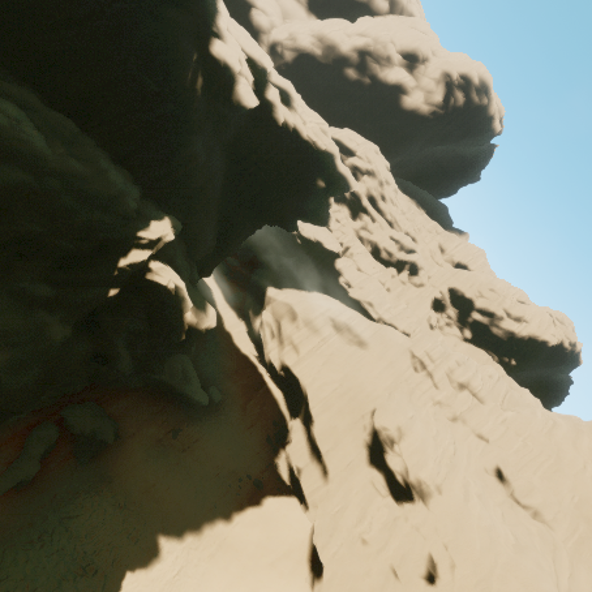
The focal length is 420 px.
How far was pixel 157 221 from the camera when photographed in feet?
64.2

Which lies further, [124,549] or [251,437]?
[251,437]

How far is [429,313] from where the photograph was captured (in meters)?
48.9

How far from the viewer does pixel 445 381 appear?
38.6m

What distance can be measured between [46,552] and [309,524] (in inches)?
652

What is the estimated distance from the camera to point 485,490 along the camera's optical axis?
30.5 m

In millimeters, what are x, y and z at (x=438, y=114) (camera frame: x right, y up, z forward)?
(24401, 31421, 71940)

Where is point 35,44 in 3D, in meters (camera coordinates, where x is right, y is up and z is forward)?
(-11.41, 11.03, 17.27)

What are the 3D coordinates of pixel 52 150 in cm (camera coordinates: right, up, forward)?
(-1004, 602, 1647)

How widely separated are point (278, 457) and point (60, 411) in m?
17.9

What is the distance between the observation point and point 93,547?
20097 millimetres

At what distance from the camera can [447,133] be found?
258 ft

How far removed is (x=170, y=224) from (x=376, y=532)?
883 inches

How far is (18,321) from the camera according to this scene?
1378 centimetres

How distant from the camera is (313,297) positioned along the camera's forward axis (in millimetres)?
45144

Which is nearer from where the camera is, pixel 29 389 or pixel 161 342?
pixel 29 389

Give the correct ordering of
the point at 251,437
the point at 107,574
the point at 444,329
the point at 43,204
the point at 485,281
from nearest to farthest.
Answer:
the point at 43,204
the point at 107,574
the point at 251,437
the point at 444,329
the point at 485,281

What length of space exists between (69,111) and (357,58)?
6252cm

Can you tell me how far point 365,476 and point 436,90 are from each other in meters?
65.8

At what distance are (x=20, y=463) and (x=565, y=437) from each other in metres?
37.5

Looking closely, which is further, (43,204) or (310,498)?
(310,498)

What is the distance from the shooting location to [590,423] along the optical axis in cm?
3816

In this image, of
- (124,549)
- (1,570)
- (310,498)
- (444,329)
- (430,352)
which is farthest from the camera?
(444,329)
